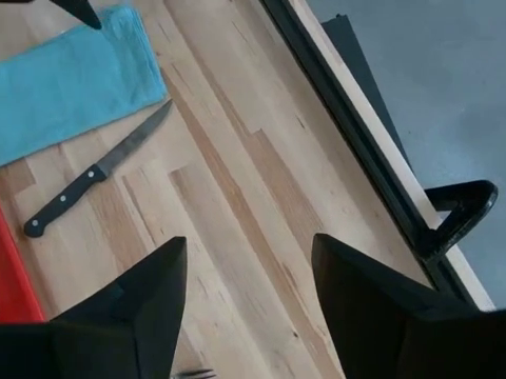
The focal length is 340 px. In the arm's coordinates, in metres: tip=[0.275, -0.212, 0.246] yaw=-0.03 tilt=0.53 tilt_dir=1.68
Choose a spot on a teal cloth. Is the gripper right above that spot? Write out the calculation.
Teal cloth: pixel (84, 79)
Spot straight below the gripper: (245, 248)
Gap right in the image ≈ -0.179 m
Gap up in the image ≈ 0.186 m
Image right, in the arm's axes = (cos(yaw), sin(yaw)) = (cos(-0.03), sin(-0.03)) = (1.000, -0.030)
Image up, in the arm's axes = (-sin(yaw), cos(yaw)) = (0.030, 1.000)
Move = gap right × image right + gap up × image up = -0.179 × (1.000, -0.030) + 0.186 × (0.030, 1.000) = (-0.173, 0.191) m
New position = tip + move = (0.275, -0.212) + (-0.173, 0.191) = (0.102, -0.021) m
Distance to move = √((-0.173)² + 0.191²) = 0.258 m
Lined up (within 0.02 m)? 0.258 ≥ 0.02, so no
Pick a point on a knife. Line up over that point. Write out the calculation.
Knife: pixel (98, 173)
Spot straight below the gripper: (245, 248)
Gap right in the image ≈ -0.156 m
Gap up in the image ≈ 0.077 m
Image right, in the arm's axes = (cos(yaw), sin(yaw)) = (cos(-0.03), sin(-0.03)) = (1.000, -0.030)
Image up, in the arm's axes = (-sin(yaw), cos(yaw)) = (0.030, 1.000)
Move = gap right × image right + gap up × image up = -0.156 × (1.000, -0.030) + 0.077 × (0.030, 1.000) = (-0.154, 0.082) m
New position = tip + move = (0.275, -0.212) + (-0.154, 0.082) = (0.121, -0.130) m
Distance to move = √((-0.154)² + 0.082²) = 0.174 m
Already lined up (within 0.02 m)? 0.174 ≥ 0.02, so no
